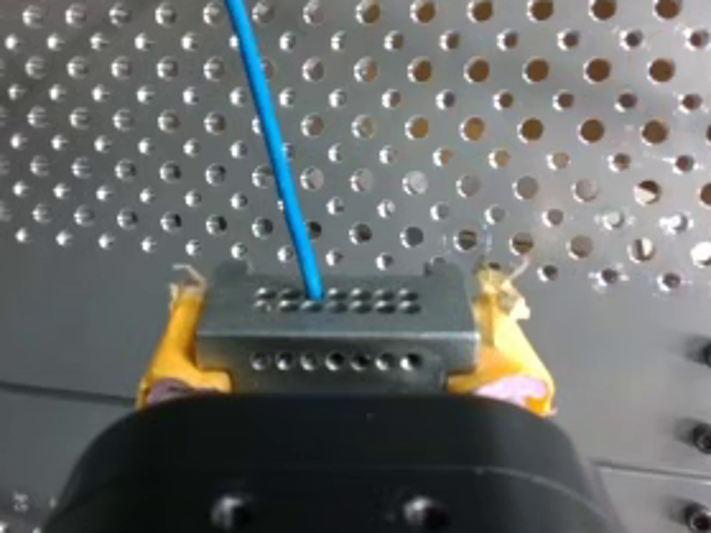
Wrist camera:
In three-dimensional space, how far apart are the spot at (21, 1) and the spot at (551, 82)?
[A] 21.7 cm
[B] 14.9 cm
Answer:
A
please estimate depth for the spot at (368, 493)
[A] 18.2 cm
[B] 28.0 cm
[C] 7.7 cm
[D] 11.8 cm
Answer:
C
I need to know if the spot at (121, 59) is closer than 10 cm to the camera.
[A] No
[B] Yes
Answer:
A
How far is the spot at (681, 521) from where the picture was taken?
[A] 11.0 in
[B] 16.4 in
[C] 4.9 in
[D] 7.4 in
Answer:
A
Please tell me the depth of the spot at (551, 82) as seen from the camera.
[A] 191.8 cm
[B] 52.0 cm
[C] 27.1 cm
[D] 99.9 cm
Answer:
C
